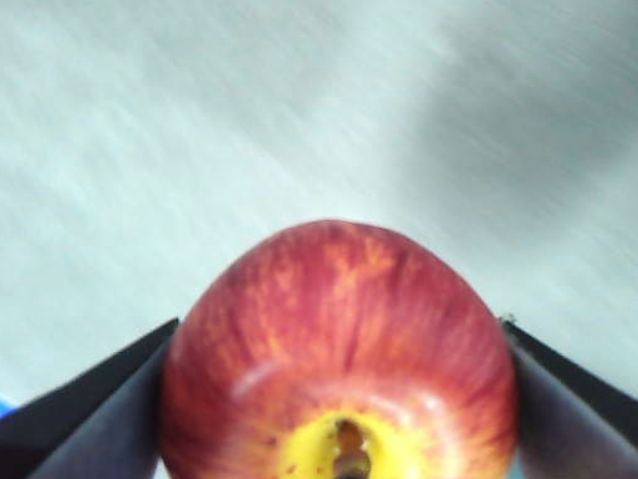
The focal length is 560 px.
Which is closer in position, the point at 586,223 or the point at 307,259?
the point at 307,259

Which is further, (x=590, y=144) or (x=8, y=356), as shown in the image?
(x=8, y=356)

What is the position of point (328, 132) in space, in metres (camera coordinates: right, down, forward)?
(0.004, -0.046, 0.240)

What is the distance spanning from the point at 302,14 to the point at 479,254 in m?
0.127

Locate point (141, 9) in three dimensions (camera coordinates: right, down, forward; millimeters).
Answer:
(-74, -97, 237)

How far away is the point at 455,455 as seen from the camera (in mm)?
96

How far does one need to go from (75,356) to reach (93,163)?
95mm

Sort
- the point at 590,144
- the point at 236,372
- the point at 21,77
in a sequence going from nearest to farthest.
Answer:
the point at 236,372
the point at 590,144
the point at 21,77

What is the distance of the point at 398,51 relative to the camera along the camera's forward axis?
22.8 cm

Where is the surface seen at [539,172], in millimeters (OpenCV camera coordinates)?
(93, -29, 234)

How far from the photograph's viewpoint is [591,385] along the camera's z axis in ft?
0.317

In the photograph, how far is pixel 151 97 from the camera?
24.6cm

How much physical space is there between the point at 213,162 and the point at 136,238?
5.2 centimetres

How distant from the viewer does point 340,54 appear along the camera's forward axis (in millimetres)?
231

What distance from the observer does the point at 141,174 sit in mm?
255

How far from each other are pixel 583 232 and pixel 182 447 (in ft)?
0.656

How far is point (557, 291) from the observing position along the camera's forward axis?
247mm

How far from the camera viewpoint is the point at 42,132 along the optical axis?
10.04 inches

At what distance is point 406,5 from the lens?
223 mm

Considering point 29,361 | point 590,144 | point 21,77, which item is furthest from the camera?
point 29,361

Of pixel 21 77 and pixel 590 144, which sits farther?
pixel 21 77

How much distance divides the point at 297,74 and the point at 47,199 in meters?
0.128

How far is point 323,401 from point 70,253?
211 millimetres
